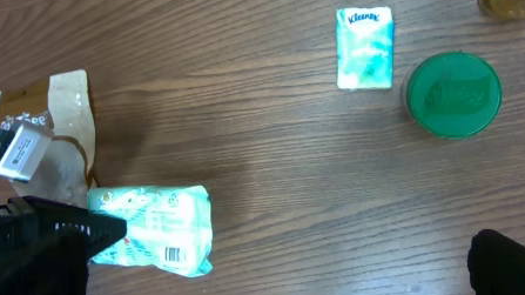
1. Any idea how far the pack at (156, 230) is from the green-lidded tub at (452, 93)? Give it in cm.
Approx. 26.5 centimeters
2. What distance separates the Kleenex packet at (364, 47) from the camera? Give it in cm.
Approx. 35.0 centimeters
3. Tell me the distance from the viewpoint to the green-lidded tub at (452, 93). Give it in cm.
Approx. 28.3 centimeters
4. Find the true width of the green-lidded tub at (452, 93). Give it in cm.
Approx. 6.7 centimeters
